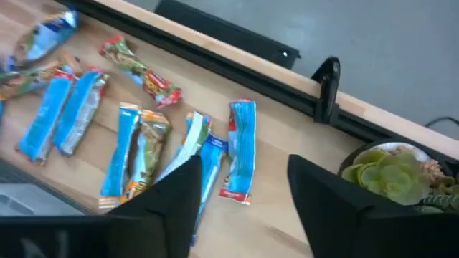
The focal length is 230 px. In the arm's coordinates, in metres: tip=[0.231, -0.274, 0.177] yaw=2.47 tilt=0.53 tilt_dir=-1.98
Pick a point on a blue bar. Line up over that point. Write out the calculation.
Blue bar: at (242, 147)
Where the gripper would land: (259, 164)
Offset right in the image ≈ -0.020 m
Offset up in the image ≈ 0.020 m
Image right, in the arm's axes = (cos(yaw), sin(yaw)) = (cos(2.47), sin(2.47)) = (-0.783, 0.622)
Image up, in the arm's axes = (-sin(yaw), cos(yaw)) = (-0.622, -0.783)
Move = offset right × image right + offset up × image up = -0.020 × (-0.783, 0.622) + 0.020 × (-0.622, -0.783) = (0.003, -0.028) m
Target = tip + move = (0.231, -0.274) + (0.003, -0.028) = (0.234, -0.302) m
Distance to move = √(0.003² + (-0.028)²) = 0.028 m
Lined up before moving (within 0.02 m)? 0.028 ≥ 0.02, so no
